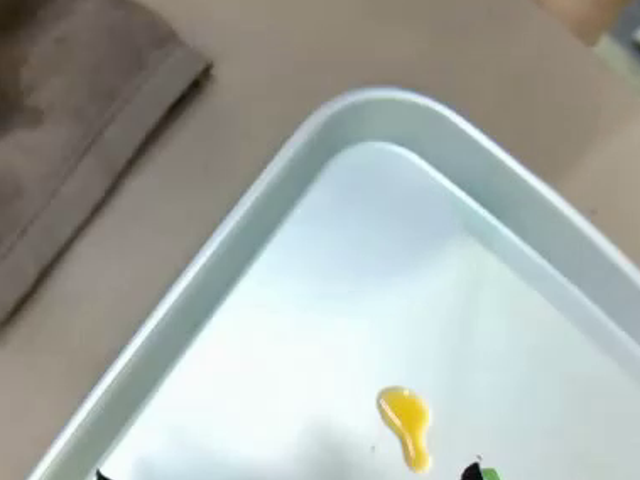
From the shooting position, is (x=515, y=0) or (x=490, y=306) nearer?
(x=490, y=306)

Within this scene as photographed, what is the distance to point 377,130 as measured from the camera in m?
0.275

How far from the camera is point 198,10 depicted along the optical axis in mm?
286

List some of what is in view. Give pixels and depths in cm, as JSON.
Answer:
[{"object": "orange drops", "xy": [404, 423], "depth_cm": 25.1}, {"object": "metal tray", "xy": [402, 274], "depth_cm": 26.8}]

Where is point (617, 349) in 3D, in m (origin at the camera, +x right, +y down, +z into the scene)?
(0.151, 0.051, 0.284)

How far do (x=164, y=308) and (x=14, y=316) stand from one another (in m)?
0.070

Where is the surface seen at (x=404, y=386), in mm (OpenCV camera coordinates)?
(36, 61, 256)

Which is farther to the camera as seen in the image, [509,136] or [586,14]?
[586,14]

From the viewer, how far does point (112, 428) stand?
0.216 metres

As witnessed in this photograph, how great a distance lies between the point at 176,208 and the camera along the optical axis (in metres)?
0.257

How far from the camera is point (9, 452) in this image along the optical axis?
215 millimetres

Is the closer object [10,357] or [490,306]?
[10,357]

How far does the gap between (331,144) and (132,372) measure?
0.127 meters

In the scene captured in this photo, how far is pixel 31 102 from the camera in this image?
0.795ft

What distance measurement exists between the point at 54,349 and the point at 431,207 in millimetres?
175

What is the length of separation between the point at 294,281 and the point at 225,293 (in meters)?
0.030

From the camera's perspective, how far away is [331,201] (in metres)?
0.269

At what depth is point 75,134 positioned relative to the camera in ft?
0.791
